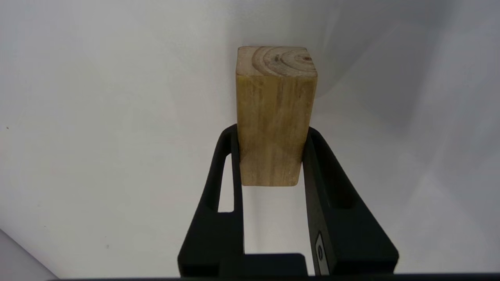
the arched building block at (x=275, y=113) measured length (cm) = 6
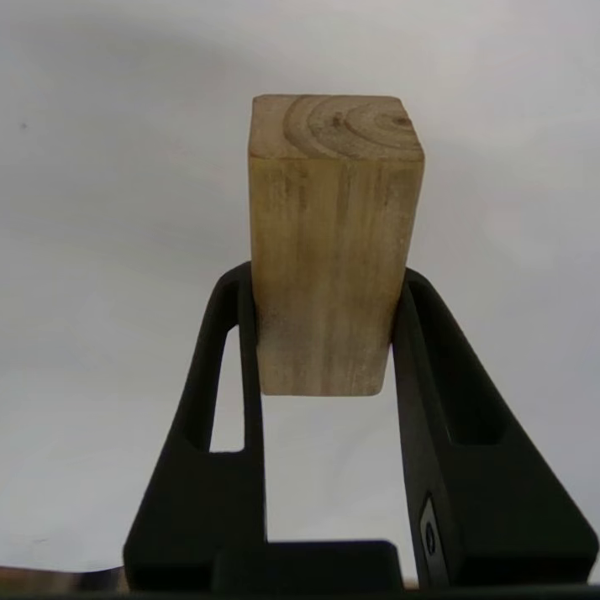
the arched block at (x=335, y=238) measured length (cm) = 6
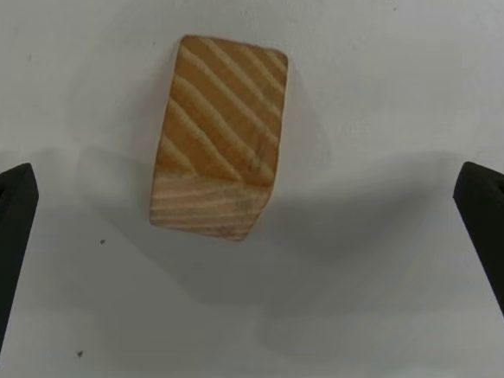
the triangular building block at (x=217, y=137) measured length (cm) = 5
